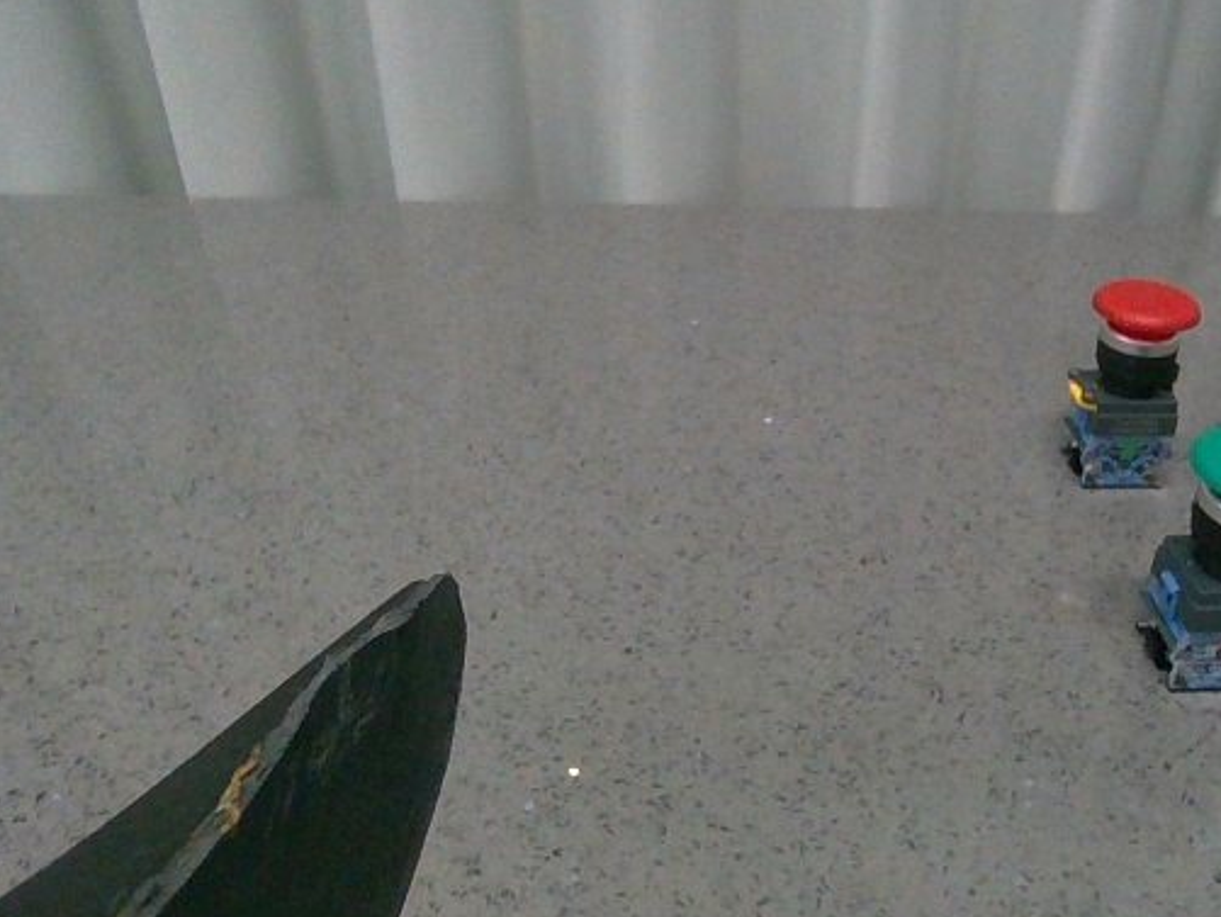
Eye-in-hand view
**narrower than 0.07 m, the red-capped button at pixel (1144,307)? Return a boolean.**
True

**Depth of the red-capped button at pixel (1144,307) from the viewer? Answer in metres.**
0.359

